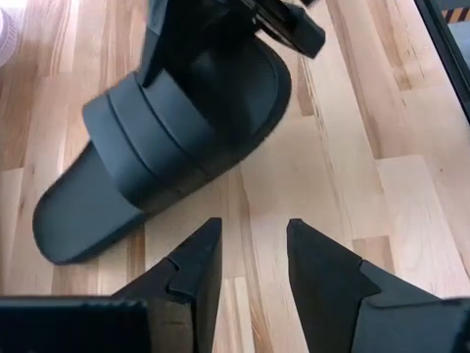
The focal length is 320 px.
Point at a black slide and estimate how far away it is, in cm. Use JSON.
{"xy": [190, 113], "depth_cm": 19.2}
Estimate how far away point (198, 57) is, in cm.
20.7
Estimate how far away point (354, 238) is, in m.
0.275
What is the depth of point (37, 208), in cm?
29.1
